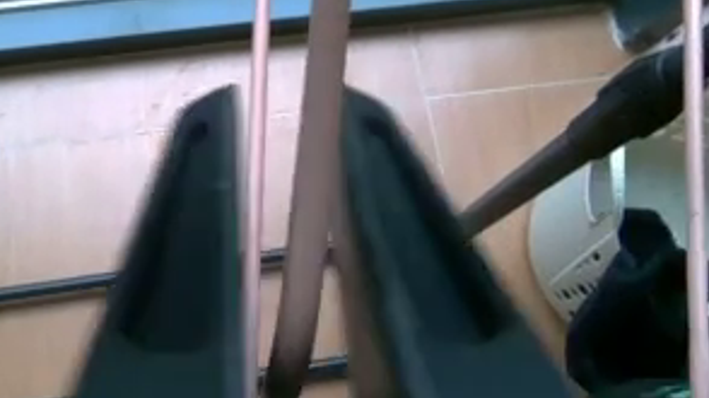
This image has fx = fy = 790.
depth to the surface at (242, 22) = 1.2 m
viewer distance to the surface at (618, 254) = 0.9 m
camera range to the surface at (548, 30) = 1.4 m
estimated depth of the surface at (42, 232) = 1.1 m
range to the surface at (51, 194) = 1.1 m
